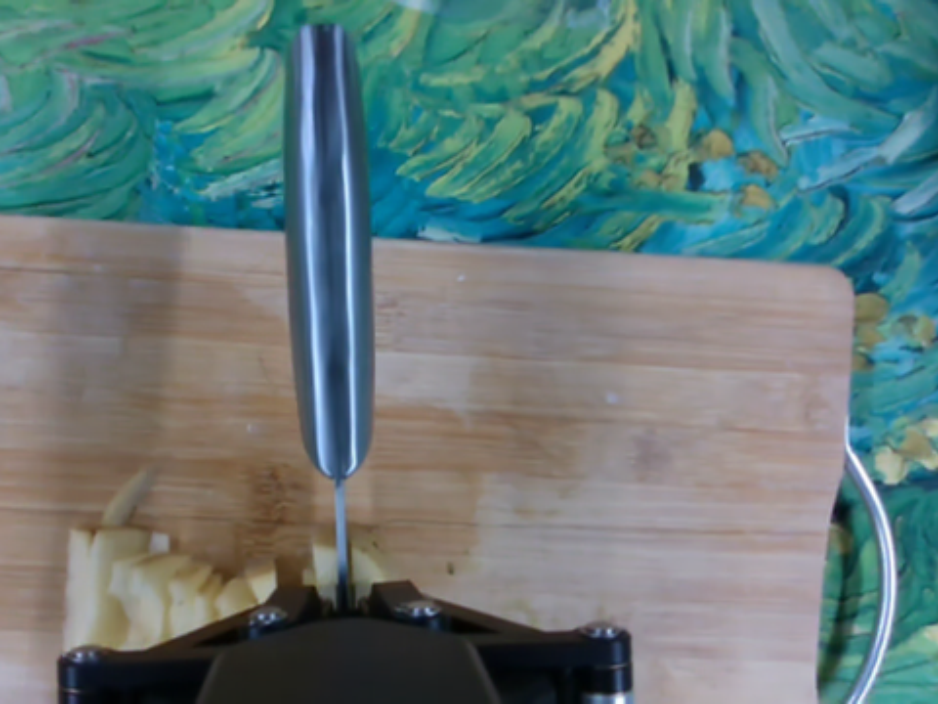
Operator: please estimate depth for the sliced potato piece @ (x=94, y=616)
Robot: 29.1 centimeters.
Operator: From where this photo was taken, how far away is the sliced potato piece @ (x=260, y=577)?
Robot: 29.0 centimeters.
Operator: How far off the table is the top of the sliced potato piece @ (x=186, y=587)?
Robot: 3.7 centimeters.
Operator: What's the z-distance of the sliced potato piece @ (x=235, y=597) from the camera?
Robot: 28.3 centimeters.
